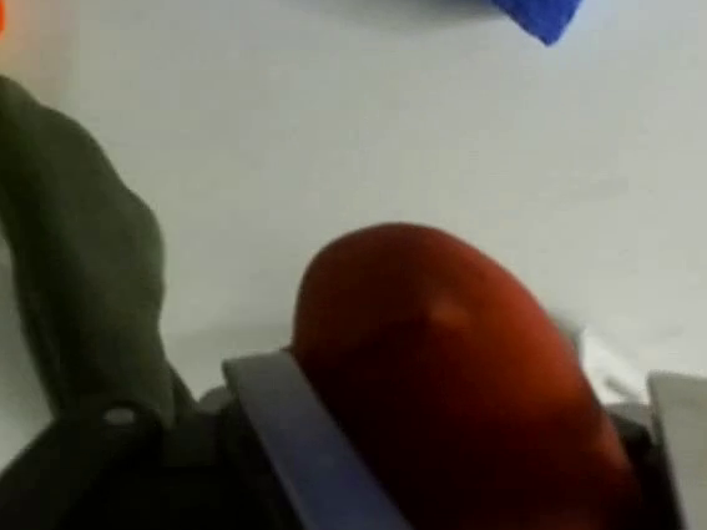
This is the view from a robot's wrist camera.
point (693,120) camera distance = 0.21 meters
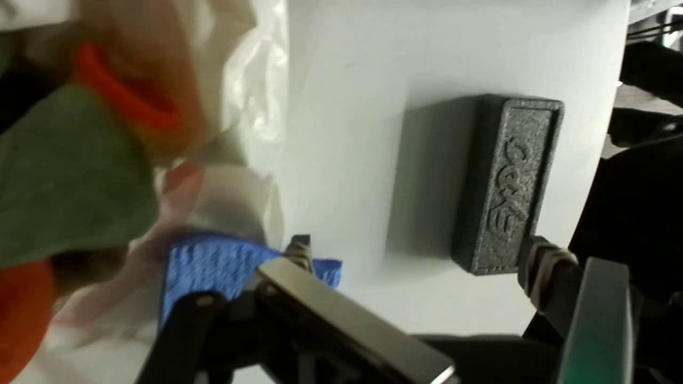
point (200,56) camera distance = 0.16 meters
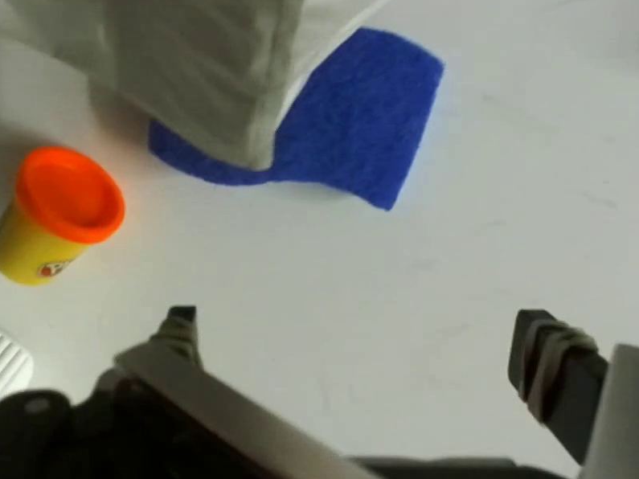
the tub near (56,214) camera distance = 0.24 meters
